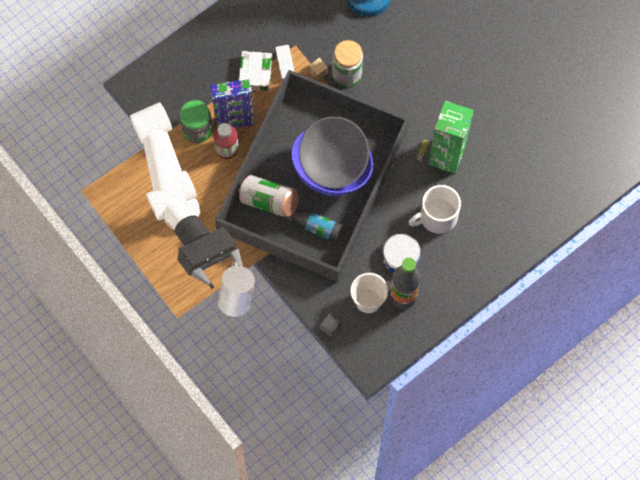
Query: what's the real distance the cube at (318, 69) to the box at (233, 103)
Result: Around 0.26 meters.
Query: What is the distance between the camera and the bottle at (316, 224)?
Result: Around 3.99 meters.
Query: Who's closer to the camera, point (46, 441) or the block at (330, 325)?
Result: The block at (330, 325).
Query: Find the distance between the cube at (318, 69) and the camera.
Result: Around 4.13 meters.
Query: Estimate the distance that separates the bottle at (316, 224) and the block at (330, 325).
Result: Around 0.23 meters.
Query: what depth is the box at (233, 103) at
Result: Around 3.98 meters.
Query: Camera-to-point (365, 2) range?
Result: Around 4.19 meters.
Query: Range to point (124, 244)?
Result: Around 4.02 meters.
